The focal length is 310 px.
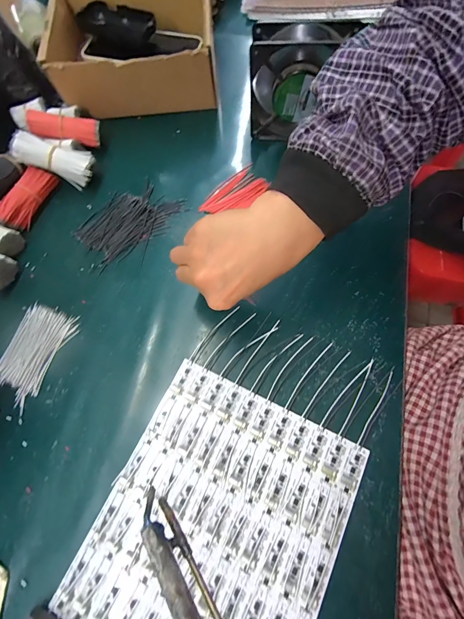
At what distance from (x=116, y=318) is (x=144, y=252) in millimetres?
89

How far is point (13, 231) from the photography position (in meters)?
0.38

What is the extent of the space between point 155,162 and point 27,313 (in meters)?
0.26

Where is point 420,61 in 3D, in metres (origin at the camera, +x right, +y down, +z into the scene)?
(0.125, -0.164, 0.207)

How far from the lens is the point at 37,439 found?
0.31 meters

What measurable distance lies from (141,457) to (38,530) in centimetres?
10.8

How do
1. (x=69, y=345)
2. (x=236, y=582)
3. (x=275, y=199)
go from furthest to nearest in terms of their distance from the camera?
(x=69, y=345)
(x=236, y=582)
(x=275, y=199)

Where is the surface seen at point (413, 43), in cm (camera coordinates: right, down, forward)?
(12.1, -17.7, 20.8)

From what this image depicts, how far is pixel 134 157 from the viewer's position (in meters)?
0.44

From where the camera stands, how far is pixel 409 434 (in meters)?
0.33

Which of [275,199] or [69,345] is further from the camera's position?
[69,345]

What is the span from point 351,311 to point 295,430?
139 mm

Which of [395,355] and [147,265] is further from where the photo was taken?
[147,265]

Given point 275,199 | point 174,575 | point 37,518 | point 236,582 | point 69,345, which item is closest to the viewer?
point 174,575

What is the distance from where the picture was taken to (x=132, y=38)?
1.469 feet

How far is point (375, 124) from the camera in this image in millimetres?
210

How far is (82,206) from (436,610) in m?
0.58

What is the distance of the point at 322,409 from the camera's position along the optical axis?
0.31 metres

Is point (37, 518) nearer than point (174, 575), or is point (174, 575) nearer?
point (174, 575)

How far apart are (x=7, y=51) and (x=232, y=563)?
653 mm

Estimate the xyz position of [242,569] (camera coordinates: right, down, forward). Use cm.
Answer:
(0.9, 21.8, 26.2)

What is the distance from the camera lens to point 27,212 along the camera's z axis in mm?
397

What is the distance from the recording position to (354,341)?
1.074 feet
